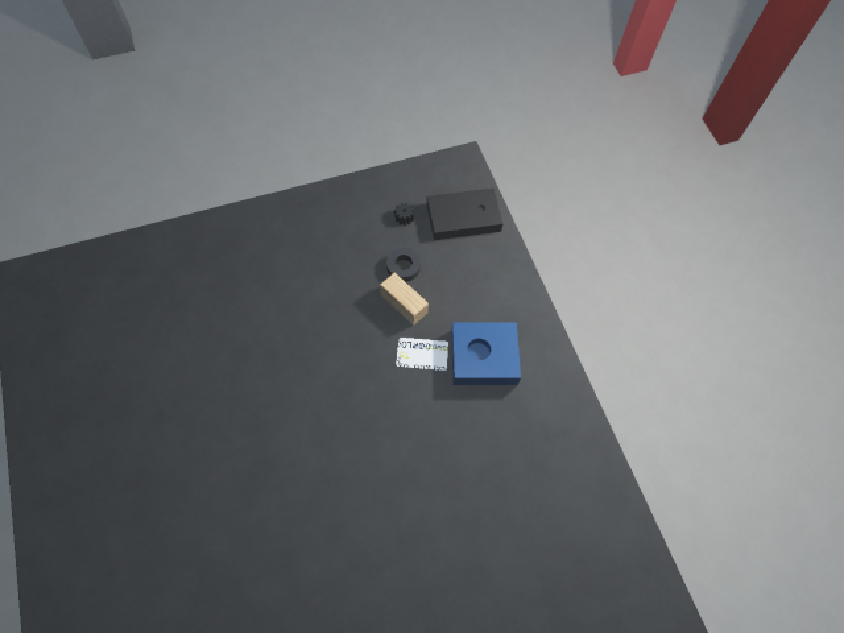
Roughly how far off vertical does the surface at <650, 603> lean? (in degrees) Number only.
90
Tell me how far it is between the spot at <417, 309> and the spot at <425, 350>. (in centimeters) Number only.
7
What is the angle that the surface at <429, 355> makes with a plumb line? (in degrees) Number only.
90
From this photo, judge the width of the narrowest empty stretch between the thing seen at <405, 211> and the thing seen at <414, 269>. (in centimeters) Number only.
6
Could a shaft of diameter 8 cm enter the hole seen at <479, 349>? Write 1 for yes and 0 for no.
0
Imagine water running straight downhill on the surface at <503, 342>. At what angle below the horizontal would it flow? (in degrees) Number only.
0
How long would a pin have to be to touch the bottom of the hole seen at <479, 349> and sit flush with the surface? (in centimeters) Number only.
2
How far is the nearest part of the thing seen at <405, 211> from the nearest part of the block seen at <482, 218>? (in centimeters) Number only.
3
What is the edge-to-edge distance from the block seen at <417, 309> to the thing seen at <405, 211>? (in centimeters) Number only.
12
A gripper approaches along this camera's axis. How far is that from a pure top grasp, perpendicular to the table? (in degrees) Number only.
26
